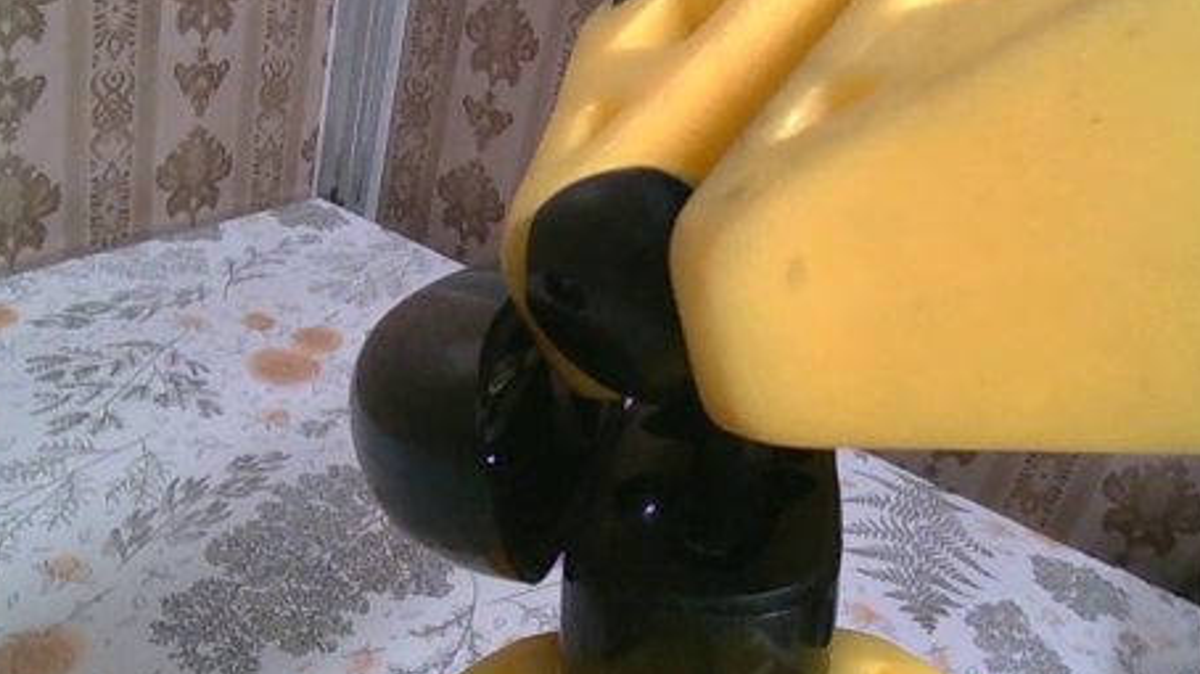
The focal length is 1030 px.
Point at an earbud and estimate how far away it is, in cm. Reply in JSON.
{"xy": [606, 260], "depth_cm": 6.5}
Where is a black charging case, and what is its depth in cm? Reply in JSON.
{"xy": [691, 580], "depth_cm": 6.8}
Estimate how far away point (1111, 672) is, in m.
0.544
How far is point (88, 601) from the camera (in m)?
0.412
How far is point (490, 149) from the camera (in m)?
0.834
